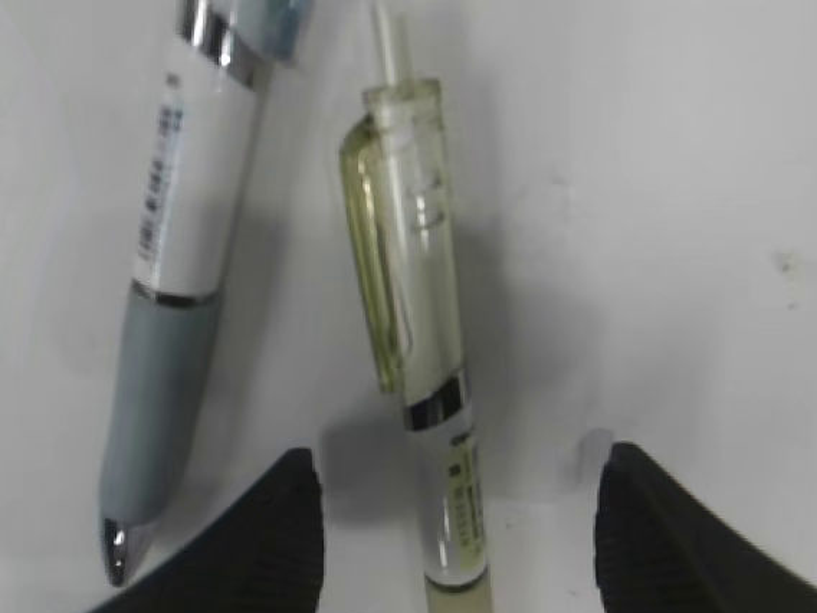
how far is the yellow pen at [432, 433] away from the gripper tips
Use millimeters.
16
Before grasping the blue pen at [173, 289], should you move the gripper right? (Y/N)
N
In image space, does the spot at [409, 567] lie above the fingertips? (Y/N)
N
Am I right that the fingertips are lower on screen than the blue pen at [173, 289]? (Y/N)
Y
